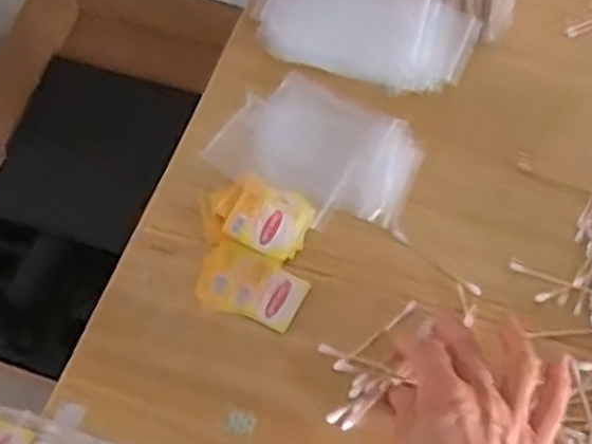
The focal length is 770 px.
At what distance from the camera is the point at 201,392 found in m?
0.498

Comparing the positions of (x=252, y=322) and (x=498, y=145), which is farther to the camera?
(x=498, y=145)

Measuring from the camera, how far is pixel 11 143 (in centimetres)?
130.5

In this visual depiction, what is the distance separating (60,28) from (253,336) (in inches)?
38.59

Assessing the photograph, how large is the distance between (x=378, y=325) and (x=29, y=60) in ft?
3.287

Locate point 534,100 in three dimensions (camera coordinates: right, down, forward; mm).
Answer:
(196, -99, 632)

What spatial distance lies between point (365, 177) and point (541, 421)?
0.705 ft

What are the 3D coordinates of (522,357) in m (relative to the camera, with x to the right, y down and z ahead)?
(0.134, 0.081, 0.455)

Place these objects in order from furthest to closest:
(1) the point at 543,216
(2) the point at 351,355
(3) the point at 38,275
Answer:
(3) the point at 38,275 > (1) the point at 543,216 > (2) the point at 351,355

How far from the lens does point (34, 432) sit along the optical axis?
0.471m

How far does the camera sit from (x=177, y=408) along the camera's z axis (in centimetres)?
49.2

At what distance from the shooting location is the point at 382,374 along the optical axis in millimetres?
502

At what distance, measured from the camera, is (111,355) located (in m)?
0.510

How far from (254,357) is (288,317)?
0.036 m

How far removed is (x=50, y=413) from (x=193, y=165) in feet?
0.673

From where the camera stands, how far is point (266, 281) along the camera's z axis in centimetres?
53.4

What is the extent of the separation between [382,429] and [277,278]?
0.409 ft

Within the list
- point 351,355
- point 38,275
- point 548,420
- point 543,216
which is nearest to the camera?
point 548,420

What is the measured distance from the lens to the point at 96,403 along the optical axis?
0.495 m

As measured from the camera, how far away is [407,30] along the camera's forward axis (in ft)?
1.962

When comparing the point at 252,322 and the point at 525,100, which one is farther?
the point at 525,100

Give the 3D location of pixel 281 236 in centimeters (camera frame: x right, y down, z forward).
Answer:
(-1.0, 1.0, 54.9)

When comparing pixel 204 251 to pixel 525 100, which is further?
pixel 525 100
